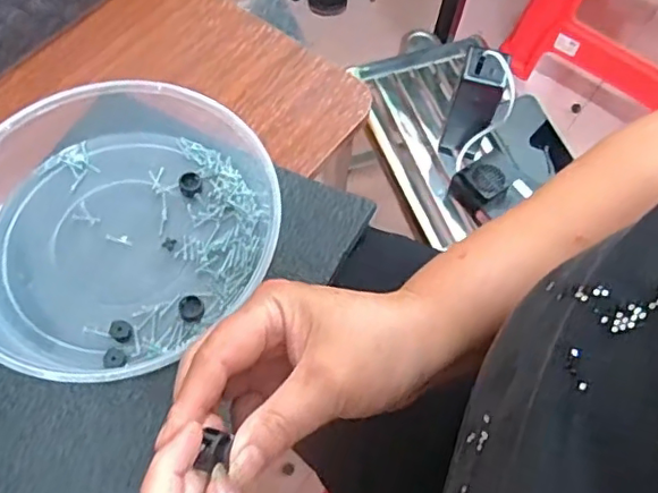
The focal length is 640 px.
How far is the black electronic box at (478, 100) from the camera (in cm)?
73.1
